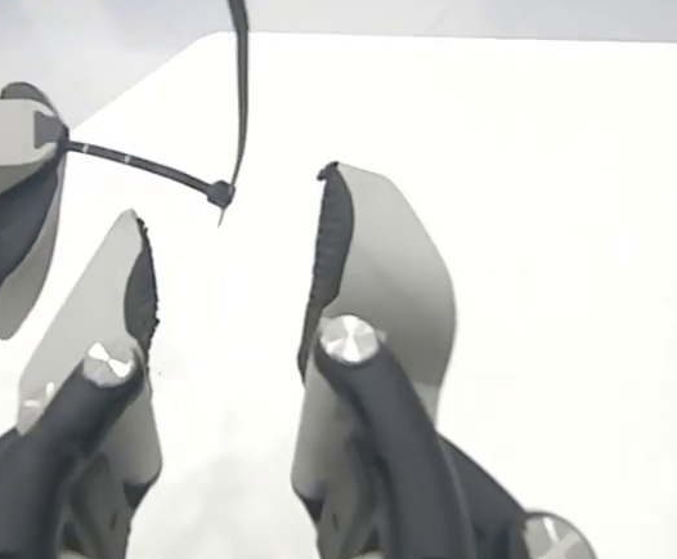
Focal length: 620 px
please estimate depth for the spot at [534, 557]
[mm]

73 millimetres, roughly.

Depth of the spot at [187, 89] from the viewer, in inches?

22.5 inches.

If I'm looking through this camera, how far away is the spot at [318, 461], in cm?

Approximately 9.2 centimetres.

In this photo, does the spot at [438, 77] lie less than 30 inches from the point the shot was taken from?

Yes.

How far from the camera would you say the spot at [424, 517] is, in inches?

The spot at [424, 517] sits about 2.8 inches away.

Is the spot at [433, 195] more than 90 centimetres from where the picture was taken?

No.

